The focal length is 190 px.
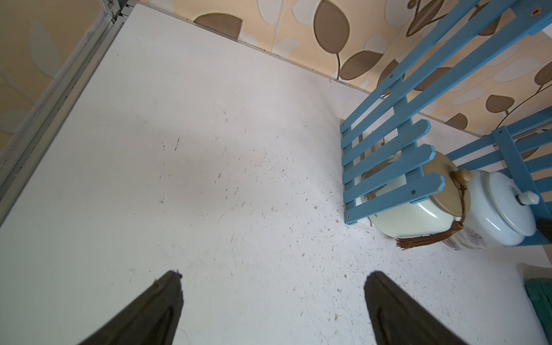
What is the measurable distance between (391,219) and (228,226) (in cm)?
25.5

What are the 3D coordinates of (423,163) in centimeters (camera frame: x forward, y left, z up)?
(23.1, -17.8, 0.9)

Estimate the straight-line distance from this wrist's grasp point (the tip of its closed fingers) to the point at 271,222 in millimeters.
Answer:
200

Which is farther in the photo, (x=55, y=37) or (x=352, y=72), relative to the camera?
(x=352, y=72)

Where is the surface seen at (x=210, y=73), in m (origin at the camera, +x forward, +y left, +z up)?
(0.361, 0.122, 0.172)

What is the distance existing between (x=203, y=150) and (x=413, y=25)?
50.0 centimetres

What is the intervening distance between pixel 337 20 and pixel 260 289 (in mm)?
497

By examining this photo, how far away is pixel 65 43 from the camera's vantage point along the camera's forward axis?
30.6 cm

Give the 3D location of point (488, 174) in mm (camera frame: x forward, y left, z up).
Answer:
(317, -352, -5)

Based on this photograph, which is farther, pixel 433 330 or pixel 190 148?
pixel 190 148

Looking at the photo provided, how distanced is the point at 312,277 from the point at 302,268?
0.065 ft

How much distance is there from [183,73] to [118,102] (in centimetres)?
11.2

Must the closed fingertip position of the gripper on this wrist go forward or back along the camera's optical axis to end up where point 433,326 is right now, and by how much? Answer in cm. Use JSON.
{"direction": "back", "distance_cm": 3.3}

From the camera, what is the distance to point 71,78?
0.305 meters

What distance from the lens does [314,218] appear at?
12.70 inches

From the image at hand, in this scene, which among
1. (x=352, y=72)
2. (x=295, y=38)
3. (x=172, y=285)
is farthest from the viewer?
(x=352, y=72)

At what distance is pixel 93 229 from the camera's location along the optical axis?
8.64 inches

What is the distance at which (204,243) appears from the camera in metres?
0.253

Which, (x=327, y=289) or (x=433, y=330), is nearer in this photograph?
(x=433, y=330)

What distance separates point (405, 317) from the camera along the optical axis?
6.9 cm

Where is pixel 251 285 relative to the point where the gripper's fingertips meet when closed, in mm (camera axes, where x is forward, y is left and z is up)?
(159, 31, -90)

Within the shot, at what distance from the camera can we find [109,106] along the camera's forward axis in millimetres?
276

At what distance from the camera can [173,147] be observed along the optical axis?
0.285 m

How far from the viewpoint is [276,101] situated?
393 millimetres

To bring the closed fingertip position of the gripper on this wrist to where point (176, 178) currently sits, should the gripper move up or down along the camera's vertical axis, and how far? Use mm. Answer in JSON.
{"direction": "up", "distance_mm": 41}

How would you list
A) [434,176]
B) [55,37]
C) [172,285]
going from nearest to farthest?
[172,285]
[434,176]
[55,37]

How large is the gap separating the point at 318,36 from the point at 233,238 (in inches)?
17.30
